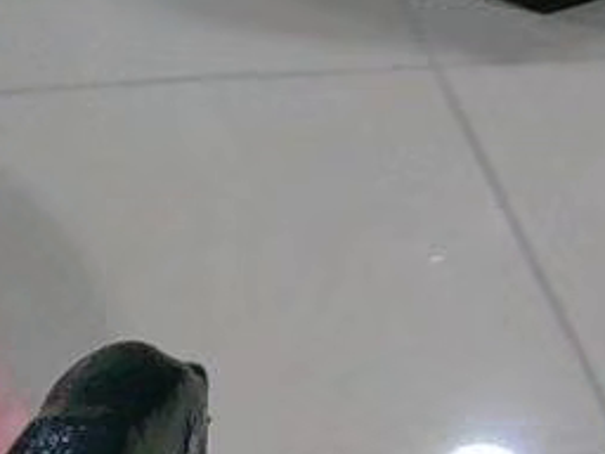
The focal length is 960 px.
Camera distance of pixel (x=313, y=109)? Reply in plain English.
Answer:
In camera coordinates, pixel (x=313, y=109) has a depth of 101.5 centimeters.
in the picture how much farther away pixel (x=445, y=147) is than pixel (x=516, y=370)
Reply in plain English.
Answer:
The distance from the camera to pixel (x=445, y=147) minus the distance to pixel (x=516, y=370) comes out to 19.2 centimeters.
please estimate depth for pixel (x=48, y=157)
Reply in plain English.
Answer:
Pixel (x=48, y=157) appears at a camera distance of 94.5 centimeters.
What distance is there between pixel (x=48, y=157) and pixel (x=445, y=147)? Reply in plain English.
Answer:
Pixel (x=48, y=157) and pixel (x=445, y=147) are 38.6 centimeters apart.
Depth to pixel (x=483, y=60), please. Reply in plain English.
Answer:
Pixel (x=483, y=60) is at a depth of 109.4 centimeters.
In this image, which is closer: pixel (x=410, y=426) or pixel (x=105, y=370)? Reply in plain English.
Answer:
Pixel (x=410, y=426) and pixel (x=105, y=370) differ in depth, and the closer of them is pixel (x=105, y=370).
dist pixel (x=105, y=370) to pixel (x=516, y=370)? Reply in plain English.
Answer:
The estimated distance from pixel (x=516, y=370) to pixel (x=105, y=370) is 73.6 centimeters.
